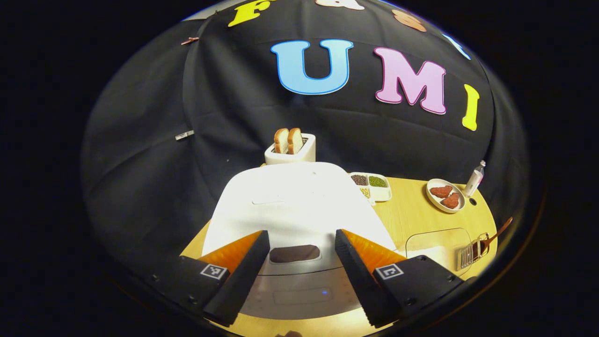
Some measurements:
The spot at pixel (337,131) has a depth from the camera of 57.4 centimetres.
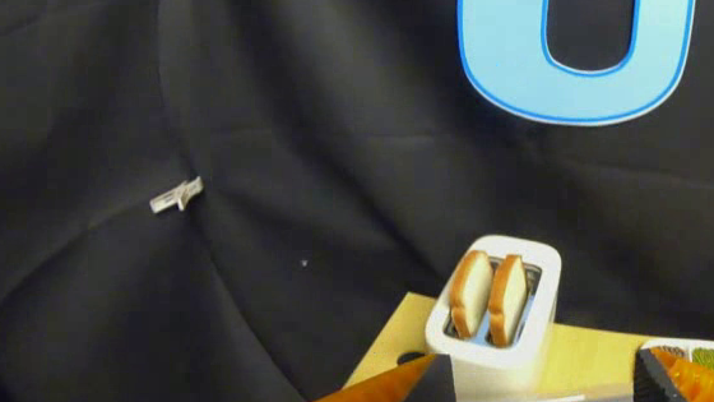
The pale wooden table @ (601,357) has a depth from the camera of 46.9 centimetres.
